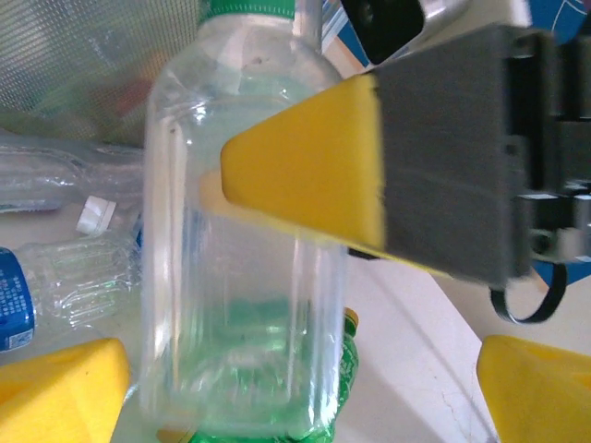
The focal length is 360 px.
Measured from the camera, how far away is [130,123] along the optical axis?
0.336m

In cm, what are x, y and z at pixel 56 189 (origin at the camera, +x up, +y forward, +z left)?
(2.5, 28.3, 18.8)

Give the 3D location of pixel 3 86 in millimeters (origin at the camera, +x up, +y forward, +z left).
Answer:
(104, 277, 225)

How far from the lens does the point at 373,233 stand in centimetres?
7.6

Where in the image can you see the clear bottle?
[240,277]

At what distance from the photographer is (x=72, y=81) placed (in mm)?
277

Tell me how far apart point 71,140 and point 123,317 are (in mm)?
152

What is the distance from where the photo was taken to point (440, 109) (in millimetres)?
78

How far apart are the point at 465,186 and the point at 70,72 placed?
0.302 meters

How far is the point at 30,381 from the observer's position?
0.071 metres

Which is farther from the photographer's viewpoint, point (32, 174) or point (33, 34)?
point (32, 174)

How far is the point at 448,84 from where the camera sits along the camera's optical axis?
78 millimetres

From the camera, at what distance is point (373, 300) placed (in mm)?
498

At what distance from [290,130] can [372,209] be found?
0.96 inches

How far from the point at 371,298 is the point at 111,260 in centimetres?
34.9

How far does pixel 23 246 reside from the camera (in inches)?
8.75

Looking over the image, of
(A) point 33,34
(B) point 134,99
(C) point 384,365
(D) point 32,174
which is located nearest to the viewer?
(A) point 33,34

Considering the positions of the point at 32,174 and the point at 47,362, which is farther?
the point at 32,174
